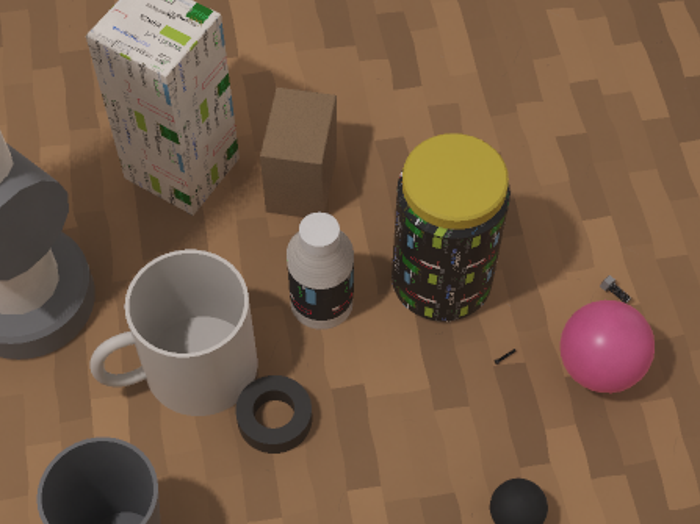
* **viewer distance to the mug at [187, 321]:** 1.01 m
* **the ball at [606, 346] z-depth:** 0.93 m
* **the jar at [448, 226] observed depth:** 0.89 m
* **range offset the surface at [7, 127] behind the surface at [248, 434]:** 0.17 m
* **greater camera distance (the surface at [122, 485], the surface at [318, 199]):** the surface at [318, 199]
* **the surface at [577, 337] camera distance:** 0.94 m
